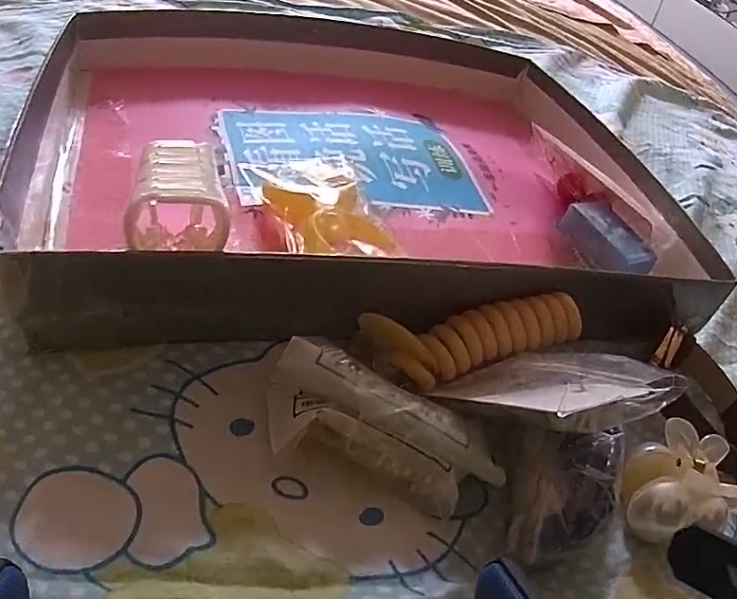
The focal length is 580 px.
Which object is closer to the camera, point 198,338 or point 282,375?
point 282,375

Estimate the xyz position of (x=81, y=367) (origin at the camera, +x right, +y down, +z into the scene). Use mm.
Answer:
(-84, 18, 157)

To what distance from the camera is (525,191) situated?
303 mm

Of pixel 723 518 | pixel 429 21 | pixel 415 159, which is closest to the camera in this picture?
pixel 723 518

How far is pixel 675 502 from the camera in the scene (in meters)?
0.17

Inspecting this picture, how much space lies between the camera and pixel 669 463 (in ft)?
0.57

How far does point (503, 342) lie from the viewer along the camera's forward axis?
18.7 cm

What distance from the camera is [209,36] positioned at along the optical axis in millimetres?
315

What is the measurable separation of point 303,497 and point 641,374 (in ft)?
0.33

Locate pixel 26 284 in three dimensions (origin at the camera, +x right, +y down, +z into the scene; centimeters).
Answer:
(-9.1, -0.7, 13.9)

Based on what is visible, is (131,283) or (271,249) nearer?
(131,283)

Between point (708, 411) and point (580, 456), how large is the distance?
0.13 m

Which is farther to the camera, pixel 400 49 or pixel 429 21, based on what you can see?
pixel 429 21

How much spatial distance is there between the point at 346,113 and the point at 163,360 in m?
0.19

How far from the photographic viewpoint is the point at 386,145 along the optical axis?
0.29 metres

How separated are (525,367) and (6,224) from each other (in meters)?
0.16

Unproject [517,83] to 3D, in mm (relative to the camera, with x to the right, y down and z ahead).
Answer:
(112, -157, 394)

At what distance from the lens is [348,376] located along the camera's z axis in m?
0.15

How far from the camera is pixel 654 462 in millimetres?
177

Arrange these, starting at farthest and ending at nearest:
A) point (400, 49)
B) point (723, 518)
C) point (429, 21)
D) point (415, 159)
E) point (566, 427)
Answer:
point (429, 21) → point (400, 49) → point (415, 159) → point (723, 518) → point (566, 427)

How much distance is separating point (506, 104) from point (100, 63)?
0.27 m

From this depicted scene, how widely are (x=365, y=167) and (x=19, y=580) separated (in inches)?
8.88

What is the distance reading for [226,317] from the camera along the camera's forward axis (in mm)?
170
